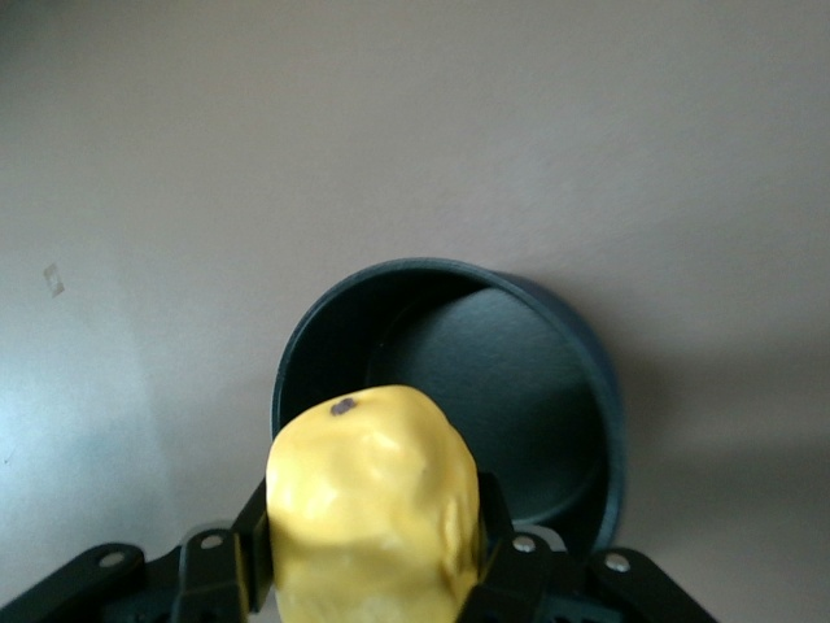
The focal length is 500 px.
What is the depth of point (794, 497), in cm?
23.2
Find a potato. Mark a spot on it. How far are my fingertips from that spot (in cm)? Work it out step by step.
Where the fingertips would meet: pixel (385, 496), depth: about 16.4 cm
Potato: pixel (375, 506), depth: about 12.4 cm
Ahead = object depth - fingertip depth = 12.4 - 16.4 = -4.0 cm
Right of the fingertips: about 0.0 cm
Down from the fingertips: about -1.2 cm
Straight-line distance = sqrt(ahead^2 + right^2 + down^2) = sqrt((-4.0)^2 + 0.0^2 + (-1.2)^2) = 4.2 cm
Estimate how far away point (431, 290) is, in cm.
29.0
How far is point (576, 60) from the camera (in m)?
0.261
